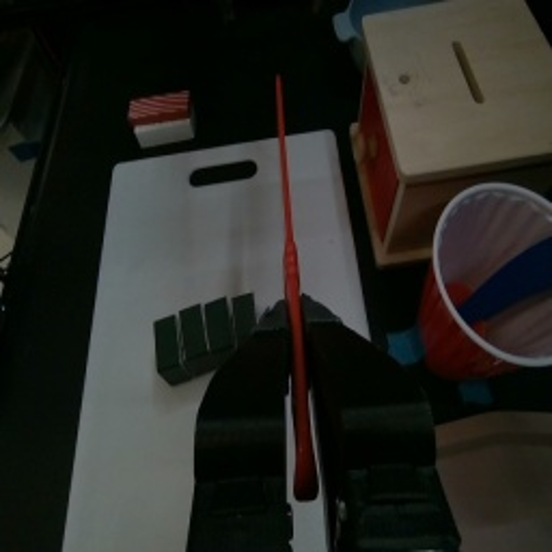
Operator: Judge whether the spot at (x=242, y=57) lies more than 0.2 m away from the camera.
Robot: Yes
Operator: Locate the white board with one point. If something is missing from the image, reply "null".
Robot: (x=152, y=259)
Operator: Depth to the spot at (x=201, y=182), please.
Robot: 0.401 m
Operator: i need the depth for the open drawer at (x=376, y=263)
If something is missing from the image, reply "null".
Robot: null
